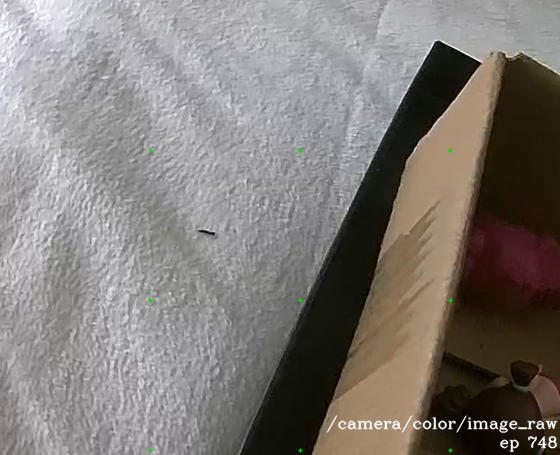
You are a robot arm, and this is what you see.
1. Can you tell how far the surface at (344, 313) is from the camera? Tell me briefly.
Its depth is about 22.0 centimetres.
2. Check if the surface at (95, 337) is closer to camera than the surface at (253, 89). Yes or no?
Yes
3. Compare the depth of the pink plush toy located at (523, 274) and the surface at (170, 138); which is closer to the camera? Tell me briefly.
The pink plush toy located at (523, 274) is closest.
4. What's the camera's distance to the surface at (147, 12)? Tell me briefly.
About 33.2 centimetres.
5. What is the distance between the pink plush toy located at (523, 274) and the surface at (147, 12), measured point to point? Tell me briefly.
Approximately 23.6 centimetres.
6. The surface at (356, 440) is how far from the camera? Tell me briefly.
Somewhere near 15.4 centimetres.
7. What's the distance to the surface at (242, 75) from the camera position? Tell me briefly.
Close to 31.8 centimetres.
